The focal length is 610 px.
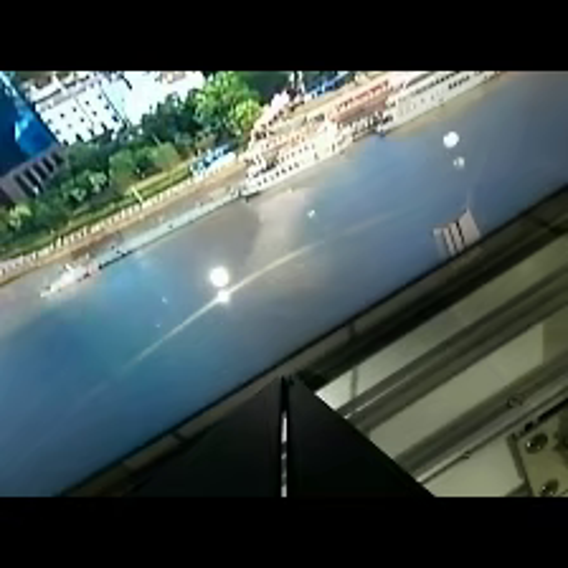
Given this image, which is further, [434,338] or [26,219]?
[434,338]

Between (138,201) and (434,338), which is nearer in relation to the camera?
(138,201)

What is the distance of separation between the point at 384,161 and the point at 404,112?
0.027 metres

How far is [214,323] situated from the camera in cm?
34.7

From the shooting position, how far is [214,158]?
29.9cm

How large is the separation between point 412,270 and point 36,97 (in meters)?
0.231

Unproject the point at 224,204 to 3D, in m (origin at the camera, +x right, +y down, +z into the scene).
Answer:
(-0.021, -0.046, 0.313)

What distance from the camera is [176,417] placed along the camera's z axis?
370 millimetres

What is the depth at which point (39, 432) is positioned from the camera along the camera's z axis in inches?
13.51

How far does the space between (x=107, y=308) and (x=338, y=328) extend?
0.467ft

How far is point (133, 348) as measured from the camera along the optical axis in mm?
337

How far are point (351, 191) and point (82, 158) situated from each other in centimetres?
14.2

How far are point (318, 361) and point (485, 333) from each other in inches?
4.80

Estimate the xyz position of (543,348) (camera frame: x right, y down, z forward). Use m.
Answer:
(0.195, 0.038, 0.426)

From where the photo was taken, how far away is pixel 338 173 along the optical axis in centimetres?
32.7

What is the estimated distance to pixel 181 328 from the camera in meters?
0.341

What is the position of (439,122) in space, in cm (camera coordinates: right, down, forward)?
(9.6, -9.4, 33.3)

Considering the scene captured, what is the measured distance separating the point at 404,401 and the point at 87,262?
23.1 centimetres

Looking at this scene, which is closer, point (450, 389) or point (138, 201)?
point (138, 201)

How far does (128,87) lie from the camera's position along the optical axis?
0.272 metres

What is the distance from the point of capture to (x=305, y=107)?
0.303 m
